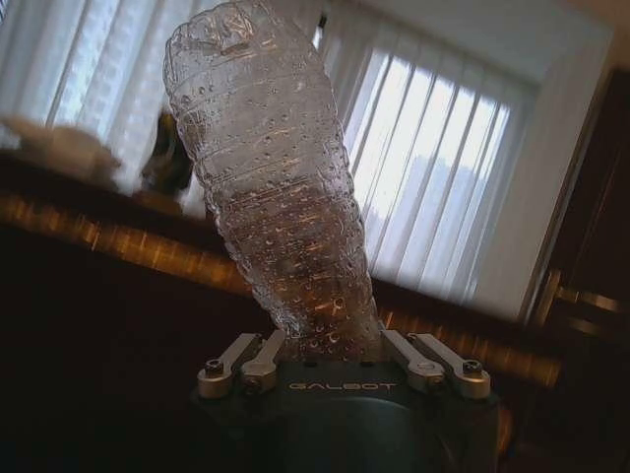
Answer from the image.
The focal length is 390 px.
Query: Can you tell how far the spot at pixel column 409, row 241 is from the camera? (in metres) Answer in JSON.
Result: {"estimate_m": 2.15}
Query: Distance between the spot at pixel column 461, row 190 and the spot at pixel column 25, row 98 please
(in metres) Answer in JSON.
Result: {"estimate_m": 2.31}
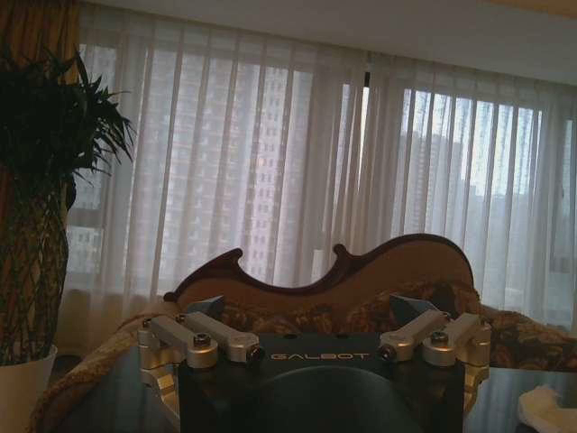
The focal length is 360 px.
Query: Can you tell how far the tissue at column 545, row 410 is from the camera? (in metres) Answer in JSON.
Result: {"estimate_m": 0.50}
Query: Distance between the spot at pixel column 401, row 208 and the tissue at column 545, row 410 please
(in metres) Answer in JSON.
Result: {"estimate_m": 2.21}
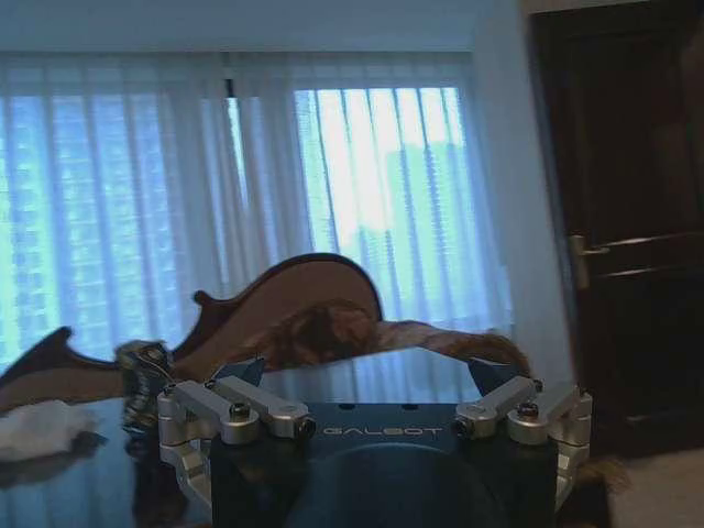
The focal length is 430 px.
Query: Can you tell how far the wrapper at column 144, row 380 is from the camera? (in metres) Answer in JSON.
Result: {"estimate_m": 0.46}
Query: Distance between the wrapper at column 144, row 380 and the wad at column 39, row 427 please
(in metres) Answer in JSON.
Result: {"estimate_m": 0.13}
